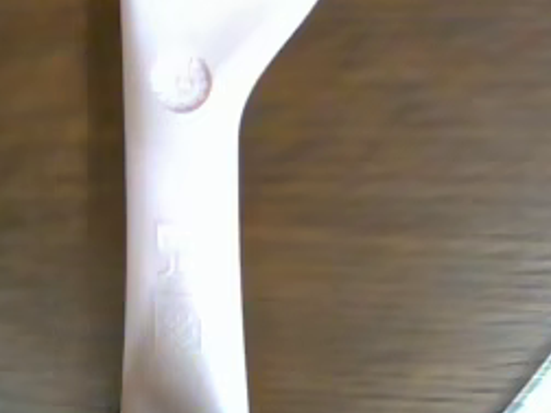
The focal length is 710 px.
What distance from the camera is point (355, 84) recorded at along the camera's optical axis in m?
0.08

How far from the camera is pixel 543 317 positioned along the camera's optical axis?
91 millimetres

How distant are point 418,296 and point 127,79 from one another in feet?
0.14

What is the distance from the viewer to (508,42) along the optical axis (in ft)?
0.27

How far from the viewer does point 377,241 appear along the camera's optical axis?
0.09m

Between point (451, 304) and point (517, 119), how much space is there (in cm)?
2.3

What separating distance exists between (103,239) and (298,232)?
23mm

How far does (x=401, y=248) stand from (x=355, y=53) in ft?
0.08

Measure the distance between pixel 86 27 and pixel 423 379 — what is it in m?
0.06

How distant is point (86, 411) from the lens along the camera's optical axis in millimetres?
91

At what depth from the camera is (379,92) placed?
3.24 inches

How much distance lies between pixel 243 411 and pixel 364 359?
0.02 m

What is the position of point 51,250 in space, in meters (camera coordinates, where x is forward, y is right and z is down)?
(0.084, -0.027, 0.005)

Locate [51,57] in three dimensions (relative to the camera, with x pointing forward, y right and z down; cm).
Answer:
(7.9, -2.5, -1.6)

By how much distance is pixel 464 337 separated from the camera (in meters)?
0.09

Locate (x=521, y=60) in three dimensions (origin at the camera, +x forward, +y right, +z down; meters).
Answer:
(0.082, 0.026, -0.016)

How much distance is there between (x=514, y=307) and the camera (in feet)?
0.30

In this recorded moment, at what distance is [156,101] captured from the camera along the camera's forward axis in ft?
0.26
